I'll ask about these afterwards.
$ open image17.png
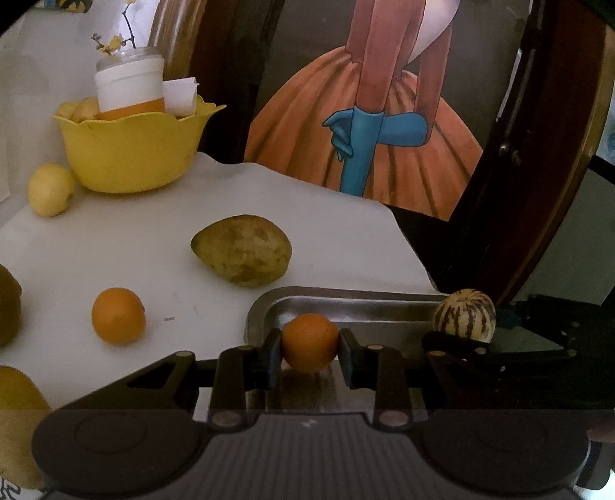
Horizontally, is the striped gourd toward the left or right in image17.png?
Right

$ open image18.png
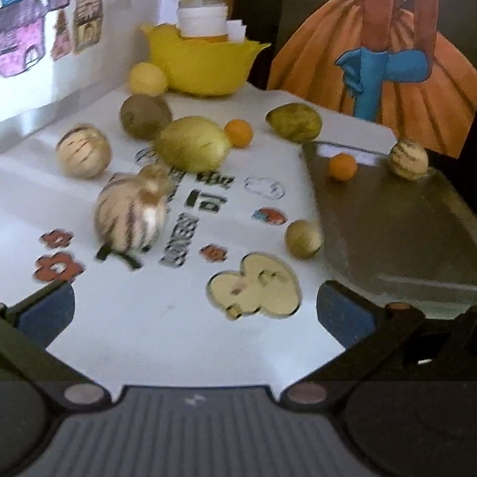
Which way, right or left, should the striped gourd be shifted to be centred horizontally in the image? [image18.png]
Right

